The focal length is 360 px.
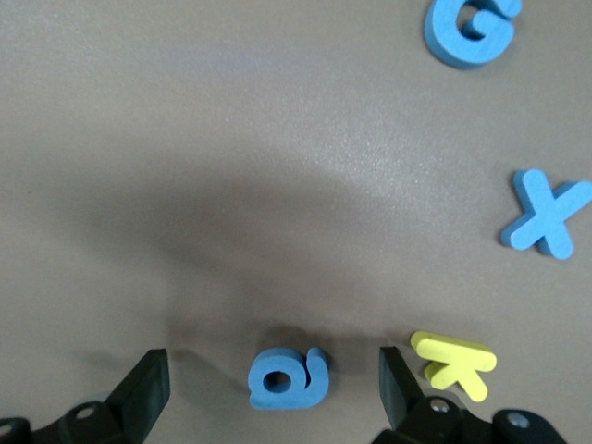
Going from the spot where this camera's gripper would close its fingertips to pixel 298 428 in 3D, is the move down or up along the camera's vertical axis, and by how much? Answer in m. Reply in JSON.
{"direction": "down", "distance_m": 0.029}

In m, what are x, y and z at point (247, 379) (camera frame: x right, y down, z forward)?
(-0.022, 0.066, 0.152)

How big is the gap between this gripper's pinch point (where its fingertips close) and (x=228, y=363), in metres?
0.023

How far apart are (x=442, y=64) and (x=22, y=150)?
169 millimetres

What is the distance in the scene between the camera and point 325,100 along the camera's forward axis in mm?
139

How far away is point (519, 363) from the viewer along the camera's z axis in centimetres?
15.1

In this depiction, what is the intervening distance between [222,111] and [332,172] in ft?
0.162

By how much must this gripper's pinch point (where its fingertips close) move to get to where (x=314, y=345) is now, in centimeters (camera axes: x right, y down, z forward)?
(1.8, -0.9, -1.4)

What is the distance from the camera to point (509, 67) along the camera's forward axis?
138mm

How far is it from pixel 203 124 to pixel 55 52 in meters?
0.062

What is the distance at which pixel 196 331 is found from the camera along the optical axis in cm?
14.9

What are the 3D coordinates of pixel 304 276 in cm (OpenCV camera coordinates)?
(0.3, 2.1, 14.7)

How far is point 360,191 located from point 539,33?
0.300 ft

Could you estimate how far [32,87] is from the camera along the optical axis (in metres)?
0.138

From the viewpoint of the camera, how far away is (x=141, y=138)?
0.140 m

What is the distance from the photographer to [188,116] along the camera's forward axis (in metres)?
0.140

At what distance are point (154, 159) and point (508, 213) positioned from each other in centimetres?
14.4

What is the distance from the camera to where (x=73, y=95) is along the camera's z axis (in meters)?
0.138

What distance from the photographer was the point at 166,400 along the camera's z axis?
0.146m

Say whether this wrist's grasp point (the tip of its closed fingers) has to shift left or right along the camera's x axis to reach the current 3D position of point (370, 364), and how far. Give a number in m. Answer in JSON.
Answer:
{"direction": "right", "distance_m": 0.041}

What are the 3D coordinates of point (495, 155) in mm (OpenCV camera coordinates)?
(79, -27, 142)

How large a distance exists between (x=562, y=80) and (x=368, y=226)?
0.095 metres
